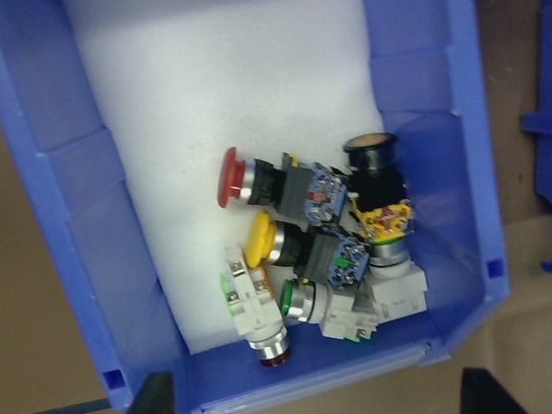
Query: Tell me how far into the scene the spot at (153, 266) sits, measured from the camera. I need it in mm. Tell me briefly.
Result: 319 mm.
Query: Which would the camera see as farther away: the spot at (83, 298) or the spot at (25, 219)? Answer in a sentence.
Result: The spot at (25, 219) sits farther back.
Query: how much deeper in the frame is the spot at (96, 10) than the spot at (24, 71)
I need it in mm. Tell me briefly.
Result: by 74 mm
